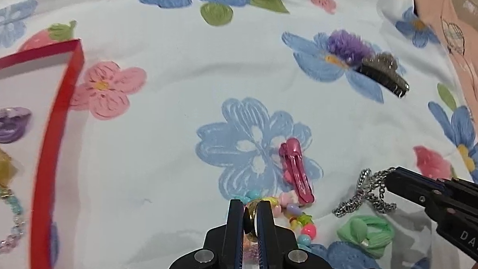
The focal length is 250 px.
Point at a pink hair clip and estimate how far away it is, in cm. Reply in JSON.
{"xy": [296, 172], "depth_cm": 20.5}
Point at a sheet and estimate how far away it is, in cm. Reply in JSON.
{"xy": [166, 148], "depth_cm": 19.0}
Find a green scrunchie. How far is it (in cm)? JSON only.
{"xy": [367, 230], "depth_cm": 17.8}
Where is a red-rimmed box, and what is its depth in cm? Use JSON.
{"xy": [59, 130], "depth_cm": 16.2}
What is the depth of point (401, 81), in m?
0.330
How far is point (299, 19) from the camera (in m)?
0.398
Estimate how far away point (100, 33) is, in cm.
24.2
